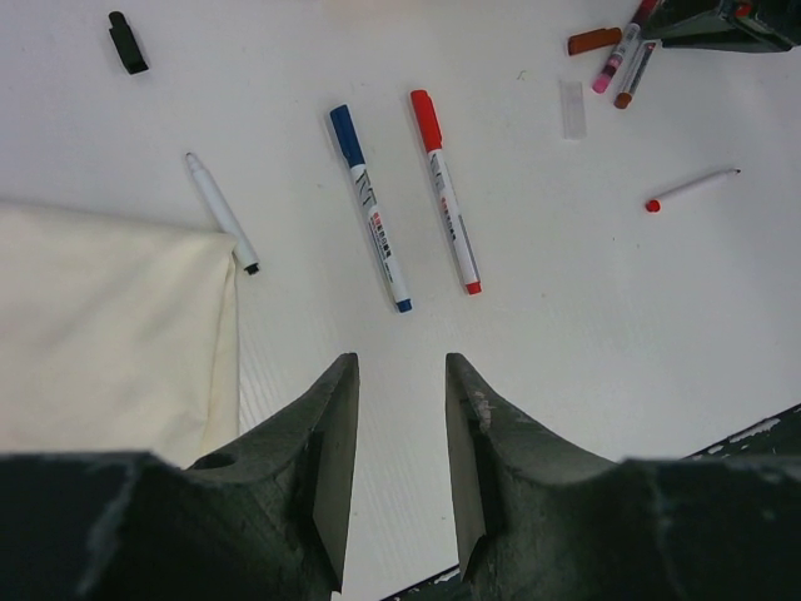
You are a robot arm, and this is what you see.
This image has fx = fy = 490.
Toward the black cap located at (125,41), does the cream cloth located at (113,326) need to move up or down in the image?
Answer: up
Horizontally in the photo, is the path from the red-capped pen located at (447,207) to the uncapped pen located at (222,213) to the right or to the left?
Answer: left
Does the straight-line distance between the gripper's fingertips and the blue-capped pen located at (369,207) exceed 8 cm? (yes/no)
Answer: yes
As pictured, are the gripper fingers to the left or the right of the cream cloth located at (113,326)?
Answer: right
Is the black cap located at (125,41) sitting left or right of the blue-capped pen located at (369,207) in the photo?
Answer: left
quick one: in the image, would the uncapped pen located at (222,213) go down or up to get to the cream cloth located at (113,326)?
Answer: down
